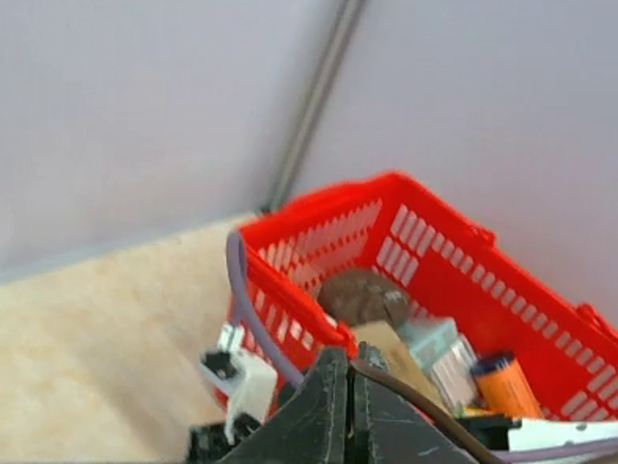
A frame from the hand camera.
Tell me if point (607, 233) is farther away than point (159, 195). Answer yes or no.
No.
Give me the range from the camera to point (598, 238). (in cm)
74.8
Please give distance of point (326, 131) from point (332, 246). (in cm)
30.8
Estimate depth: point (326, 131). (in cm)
100.4
